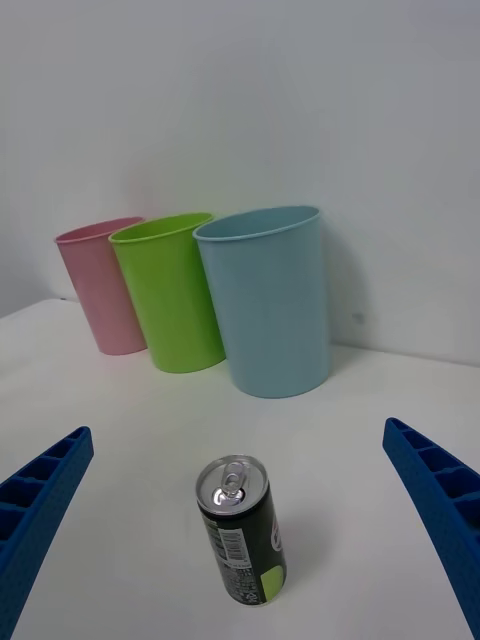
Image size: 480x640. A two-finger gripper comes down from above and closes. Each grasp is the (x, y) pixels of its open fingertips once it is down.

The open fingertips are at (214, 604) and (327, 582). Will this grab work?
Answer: No

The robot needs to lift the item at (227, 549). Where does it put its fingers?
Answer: [[188, 526], [286, 496]]

